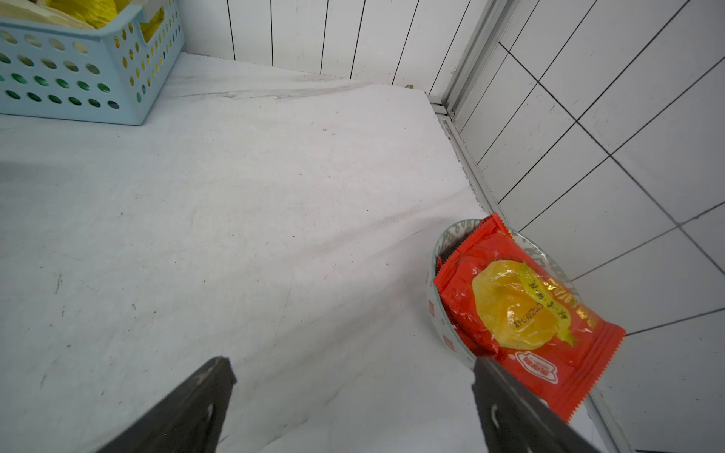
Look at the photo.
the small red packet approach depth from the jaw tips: 6.7 cm
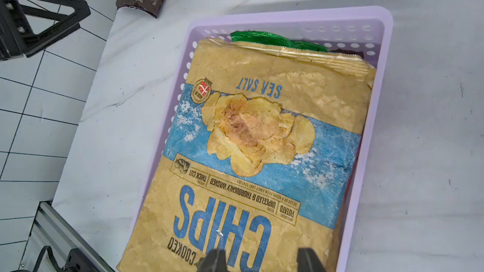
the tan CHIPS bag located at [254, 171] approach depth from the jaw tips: 13.8 cm
